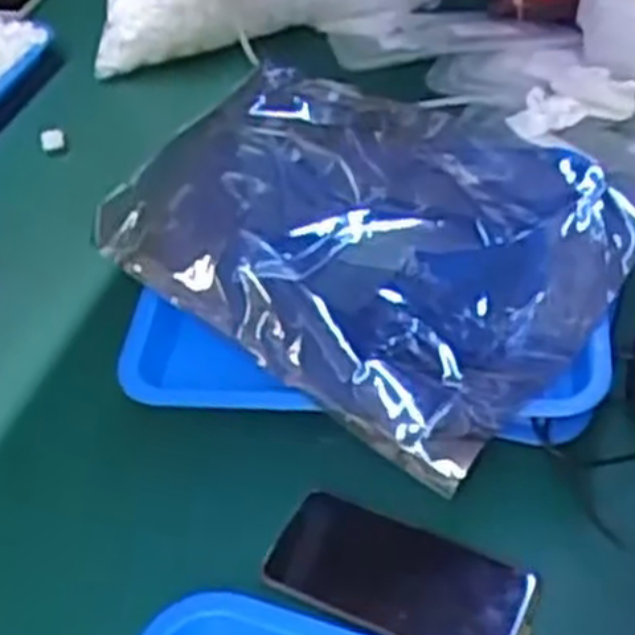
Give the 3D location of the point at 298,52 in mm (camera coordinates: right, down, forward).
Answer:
(-18, -245, 948)

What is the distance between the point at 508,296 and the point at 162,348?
0.783ft

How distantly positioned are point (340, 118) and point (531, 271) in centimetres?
18.6

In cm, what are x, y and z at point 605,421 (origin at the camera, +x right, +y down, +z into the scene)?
(19.5, 7.0, 69.5)

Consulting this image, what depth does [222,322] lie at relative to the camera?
27.94 inches

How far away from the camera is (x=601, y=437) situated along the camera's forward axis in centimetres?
68.6

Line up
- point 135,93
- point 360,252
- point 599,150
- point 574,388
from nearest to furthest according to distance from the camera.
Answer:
point 574,388 < point 360,252 < point 599,150 < point 135,93

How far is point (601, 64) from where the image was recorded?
87.5cm

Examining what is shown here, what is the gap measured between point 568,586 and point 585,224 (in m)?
0.239

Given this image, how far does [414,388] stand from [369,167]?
18.9 centimetres

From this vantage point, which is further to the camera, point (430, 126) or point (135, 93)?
point (135, 93)

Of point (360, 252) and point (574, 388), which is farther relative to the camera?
point (360, 252)

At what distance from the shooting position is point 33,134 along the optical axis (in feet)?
3.080

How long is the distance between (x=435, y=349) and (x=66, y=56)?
538 millimetres

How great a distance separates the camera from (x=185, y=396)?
692 millimetres

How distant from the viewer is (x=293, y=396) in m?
0.674

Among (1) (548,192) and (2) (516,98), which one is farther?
(2) (516,98)

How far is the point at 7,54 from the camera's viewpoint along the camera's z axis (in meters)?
1.012

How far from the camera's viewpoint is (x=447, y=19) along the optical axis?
0.942 metres

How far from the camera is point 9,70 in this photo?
0.993 m

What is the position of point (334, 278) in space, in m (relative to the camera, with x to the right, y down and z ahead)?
(0.012, -0.028, 0.726)

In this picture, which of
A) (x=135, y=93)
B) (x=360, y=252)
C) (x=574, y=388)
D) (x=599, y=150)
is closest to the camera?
(x=574, y=388)

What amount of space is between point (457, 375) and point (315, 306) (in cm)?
10.4
